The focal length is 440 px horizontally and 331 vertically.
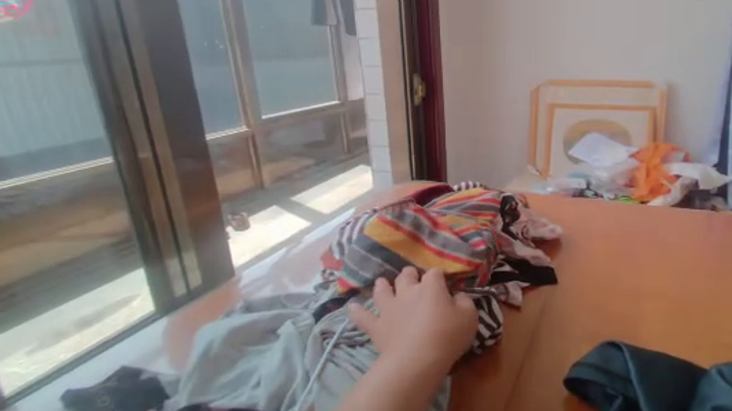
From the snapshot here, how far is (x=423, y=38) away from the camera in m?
1.326

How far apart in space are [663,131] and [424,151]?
86.8 cm

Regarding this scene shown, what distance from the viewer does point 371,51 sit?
148.7 cm

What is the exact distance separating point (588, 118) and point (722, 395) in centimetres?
132.4

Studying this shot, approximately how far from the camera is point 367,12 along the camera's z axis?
138.6 centimetres

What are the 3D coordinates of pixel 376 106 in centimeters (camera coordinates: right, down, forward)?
(2.9, -48.3, 163.6)

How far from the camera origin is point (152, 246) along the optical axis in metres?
1.017

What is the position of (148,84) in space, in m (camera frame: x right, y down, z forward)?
(-0.338, -0.263, 0.779)

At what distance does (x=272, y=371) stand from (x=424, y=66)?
3.925 ft

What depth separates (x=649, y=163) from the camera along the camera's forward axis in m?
1.200

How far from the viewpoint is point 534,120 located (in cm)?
152.4

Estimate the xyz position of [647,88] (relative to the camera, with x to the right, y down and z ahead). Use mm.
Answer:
(976, -517, 1291)

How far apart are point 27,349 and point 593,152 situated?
2269 mm

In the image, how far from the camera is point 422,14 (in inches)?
50.32

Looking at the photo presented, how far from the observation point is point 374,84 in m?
1.592

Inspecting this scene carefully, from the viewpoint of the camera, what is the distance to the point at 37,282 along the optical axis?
263.2 centimetres
